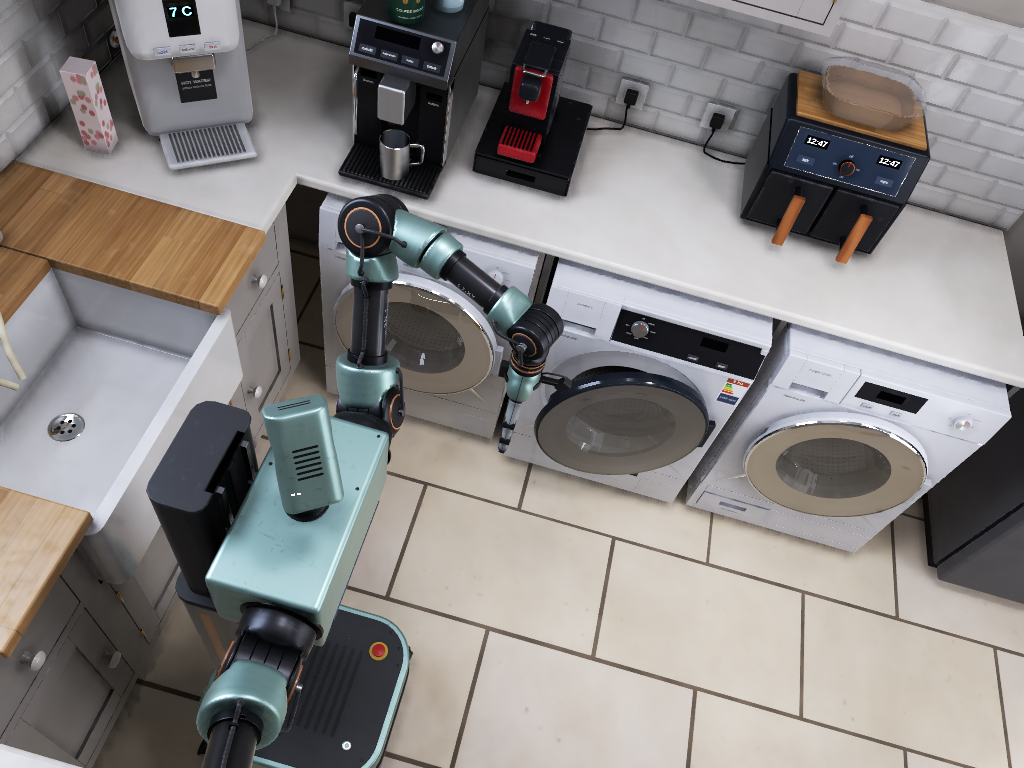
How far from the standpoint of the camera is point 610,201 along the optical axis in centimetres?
226.0

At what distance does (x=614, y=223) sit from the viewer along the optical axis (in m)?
2.210

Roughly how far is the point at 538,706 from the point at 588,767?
20.9cm

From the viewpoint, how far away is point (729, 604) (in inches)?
102.39

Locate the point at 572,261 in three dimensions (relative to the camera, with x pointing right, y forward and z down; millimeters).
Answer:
(163, 2186, -330)

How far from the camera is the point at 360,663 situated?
2079 mm

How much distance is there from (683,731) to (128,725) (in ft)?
4.998

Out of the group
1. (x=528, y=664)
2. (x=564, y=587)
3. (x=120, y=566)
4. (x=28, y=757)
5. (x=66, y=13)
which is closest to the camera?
(x=28, y=757)

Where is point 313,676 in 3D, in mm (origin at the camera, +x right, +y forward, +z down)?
(-499, 2044, 736)

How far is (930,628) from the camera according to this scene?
8.730 feet

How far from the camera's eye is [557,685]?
2370mm

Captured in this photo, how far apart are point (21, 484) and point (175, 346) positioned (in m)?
0.460

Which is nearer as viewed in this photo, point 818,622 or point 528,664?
point 528,664

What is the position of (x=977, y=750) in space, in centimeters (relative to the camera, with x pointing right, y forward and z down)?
(140.2, 244.8, 110.4)

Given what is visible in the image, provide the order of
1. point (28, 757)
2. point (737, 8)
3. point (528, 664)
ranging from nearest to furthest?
point (28, 757) < point (737, 8) < point (528, 664)

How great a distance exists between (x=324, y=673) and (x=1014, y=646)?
221.5cm

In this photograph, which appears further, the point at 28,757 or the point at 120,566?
the point at 120,566

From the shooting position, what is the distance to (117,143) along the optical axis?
82.61 inches

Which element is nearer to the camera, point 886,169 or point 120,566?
point 120,566

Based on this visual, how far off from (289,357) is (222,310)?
737mm

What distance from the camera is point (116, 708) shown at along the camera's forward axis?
79.06 inches

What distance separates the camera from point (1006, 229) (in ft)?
8.053

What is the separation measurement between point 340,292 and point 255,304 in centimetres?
28.2
